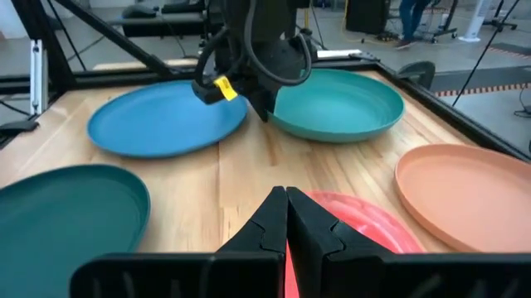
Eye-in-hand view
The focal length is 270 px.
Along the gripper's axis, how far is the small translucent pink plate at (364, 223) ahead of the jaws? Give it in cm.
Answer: Around 14.3 cm.
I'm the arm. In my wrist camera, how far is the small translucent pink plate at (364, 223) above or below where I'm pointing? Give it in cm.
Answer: Down: 11.7 cm.
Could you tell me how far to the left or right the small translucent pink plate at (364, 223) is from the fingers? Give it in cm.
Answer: Right: 9.7 cm.
